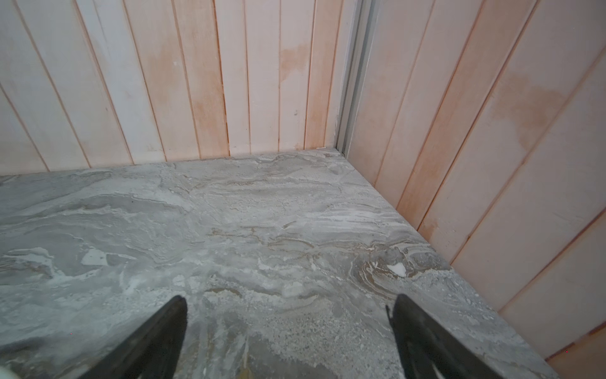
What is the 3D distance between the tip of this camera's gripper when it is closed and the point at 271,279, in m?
0.152

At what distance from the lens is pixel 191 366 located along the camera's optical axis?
17.4 centimetres

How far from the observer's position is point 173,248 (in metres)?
0.264

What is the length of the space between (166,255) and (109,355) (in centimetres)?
21.4

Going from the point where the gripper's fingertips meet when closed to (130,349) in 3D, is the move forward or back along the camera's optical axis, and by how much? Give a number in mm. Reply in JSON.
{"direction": "back", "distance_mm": 29}

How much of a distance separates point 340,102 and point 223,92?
266 millimetres

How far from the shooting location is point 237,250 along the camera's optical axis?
0.266 meters

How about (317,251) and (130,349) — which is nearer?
(130,349)

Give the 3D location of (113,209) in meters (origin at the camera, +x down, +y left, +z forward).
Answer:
(0.034, 0.258, 0.314)

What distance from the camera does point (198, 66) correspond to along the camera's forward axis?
0.406m

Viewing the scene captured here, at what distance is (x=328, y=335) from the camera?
0.641 ft

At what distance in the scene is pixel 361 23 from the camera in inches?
16.38

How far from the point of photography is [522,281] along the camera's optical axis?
0.244m

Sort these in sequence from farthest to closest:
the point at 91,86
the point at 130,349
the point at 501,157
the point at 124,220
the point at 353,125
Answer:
the point at 353,125
the point at 91,86
the point at 124,220
the point at 501,157
the point at 130,349

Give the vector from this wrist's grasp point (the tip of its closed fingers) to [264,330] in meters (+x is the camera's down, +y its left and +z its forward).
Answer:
(0.075, 0.020, 0.102)

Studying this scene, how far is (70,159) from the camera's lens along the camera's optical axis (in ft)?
1.386

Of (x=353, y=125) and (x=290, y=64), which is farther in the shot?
(x=353, y=125)

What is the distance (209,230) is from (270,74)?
0.324 meters

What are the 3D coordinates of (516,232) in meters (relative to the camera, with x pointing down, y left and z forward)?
(0.051, -0.265, 0.246)

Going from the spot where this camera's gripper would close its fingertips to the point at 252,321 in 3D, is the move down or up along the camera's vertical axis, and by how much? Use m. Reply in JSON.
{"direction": "down", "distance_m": 0.071}

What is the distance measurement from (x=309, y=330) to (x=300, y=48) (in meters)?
0.458

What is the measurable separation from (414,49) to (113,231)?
0.512m

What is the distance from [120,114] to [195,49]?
0.188 meters

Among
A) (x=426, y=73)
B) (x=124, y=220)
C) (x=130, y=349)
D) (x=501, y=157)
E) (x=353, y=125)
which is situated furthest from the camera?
(x=353, y=125)

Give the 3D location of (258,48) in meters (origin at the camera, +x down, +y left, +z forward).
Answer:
(-0.252, 0.058, 0.418)

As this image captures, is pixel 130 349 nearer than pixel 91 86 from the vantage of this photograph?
Yes

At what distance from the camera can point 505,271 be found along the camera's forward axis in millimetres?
258
